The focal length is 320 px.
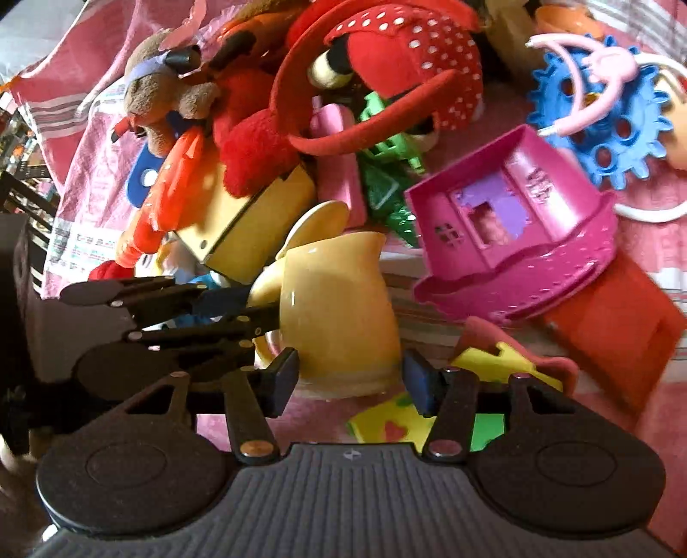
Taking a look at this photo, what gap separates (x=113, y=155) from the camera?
0.34 metres

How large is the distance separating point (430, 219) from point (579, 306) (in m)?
0.11

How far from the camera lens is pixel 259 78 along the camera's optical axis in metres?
0.20

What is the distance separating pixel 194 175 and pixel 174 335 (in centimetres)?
13.5

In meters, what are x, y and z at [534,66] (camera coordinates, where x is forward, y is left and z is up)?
(0.186, -0.146, 0.175)

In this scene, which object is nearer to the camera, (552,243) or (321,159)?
(552,243)

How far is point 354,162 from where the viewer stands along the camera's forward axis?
0.22 meters

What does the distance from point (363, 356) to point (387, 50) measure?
0.17m

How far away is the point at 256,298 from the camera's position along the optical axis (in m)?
0.19

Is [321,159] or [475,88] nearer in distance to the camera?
[475,88]

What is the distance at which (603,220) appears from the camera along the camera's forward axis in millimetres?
143

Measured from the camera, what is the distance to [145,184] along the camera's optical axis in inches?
9.36

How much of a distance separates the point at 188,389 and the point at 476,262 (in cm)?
17.0

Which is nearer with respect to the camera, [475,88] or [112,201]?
[475,88]

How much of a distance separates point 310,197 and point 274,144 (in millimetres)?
65

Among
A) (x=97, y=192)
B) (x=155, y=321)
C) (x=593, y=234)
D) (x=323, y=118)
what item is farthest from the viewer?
(x=97, y=192)

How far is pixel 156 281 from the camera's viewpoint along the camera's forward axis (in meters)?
0.18

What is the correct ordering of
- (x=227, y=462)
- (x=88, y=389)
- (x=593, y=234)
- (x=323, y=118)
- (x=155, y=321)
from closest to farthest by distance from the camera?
(x=227, y=462), (x=88, y=389), (x=593, y=234), (x=155, y=321), (x=323, y=118)

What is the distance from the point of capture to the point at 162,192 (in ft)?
0.62

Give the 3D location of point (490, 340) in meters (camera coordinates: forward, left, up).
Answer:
(0.130, -0.060, -0.025)

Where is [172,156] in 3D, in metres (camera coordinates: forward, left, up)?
(0.207, 0.141, 0.098)

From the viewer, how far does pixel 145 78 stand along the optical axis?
0.16m

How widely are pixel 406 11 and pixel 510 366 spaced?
19.7 centimetres
